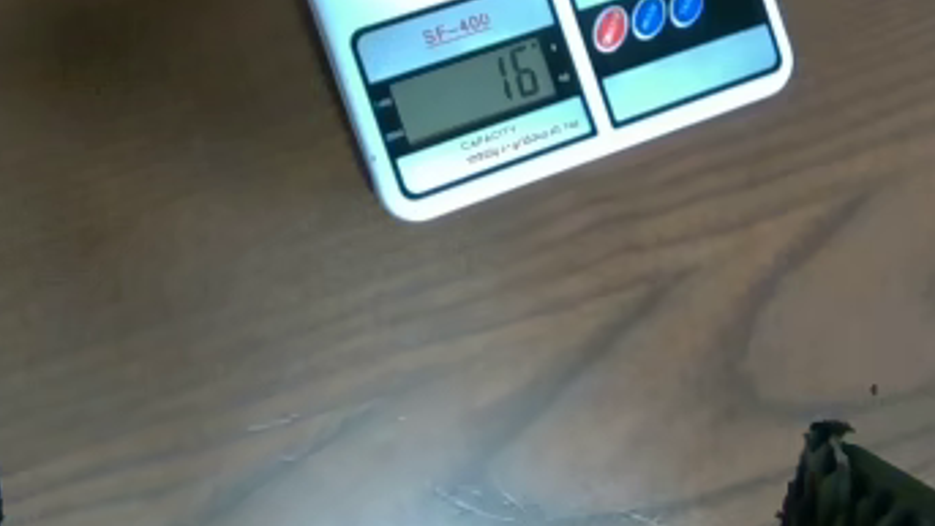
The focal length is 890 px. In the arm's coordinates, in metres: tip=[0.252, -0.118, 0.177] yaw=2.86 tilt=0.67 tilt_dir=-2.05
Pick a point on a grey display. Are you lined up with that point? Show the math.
Grey display: at (472, 96)
Spot straight below the gripper: (302, 404)
Error right in the image ≈ 0.048 m
Error up in the image ≈ 0.095 m
Image right, in the arm's axes = (cos(yaw), sin(yaw)) = (cos(2.86), sin(2.86)) = (-0.961, 0.278)
Image up, in the arm's axes = (-sin(yaw), cos(yaw)) = (-0.278, -0.961)
Move = error right × image right + error up × image up = 0.048 × (-0.961, 0.278) + 0.095 × (-0.278, -0.961) = (-0.073, -0.078) m
Goal = tip + move = (0.252, -0.118) + (-0.073, -0.078) = (0.179, -0.196) m
Distance to move = √((-0.073)² + (-0.078)²) = 0.107 m
Lined up (within 0.02 m)? 0.107 ≥ 0.02, so no
